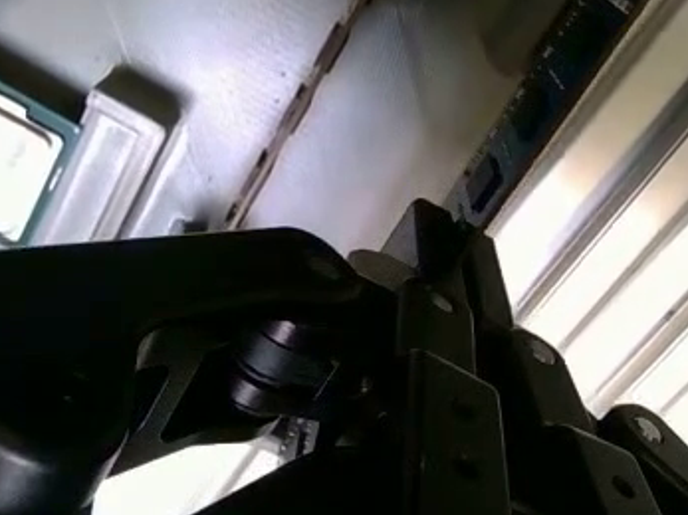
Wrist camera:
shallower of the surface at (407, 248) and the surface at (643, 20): the surface at (407, 248)
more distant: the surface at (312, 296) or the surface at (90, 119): the surface at (90, 119)
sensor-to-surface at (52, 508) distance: 0.072m
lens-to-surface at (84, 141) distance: 0.177m
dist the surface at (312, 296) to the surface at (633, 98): 0.113m
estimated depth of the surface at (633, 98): 0.180m
